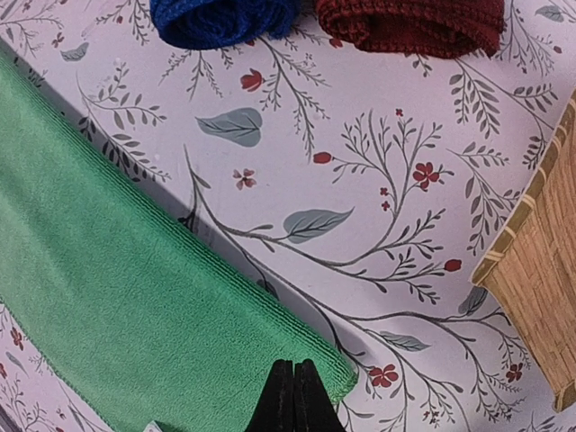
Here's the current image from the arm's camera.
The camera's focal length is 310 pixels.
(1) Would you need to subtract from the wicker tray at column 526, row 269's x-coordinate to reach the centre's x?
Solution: Yes.
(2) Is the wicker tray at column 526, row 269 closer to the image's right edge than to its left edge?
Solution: Yes.
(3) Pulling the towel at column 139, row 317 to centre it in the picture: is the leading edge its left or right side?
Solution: Right.
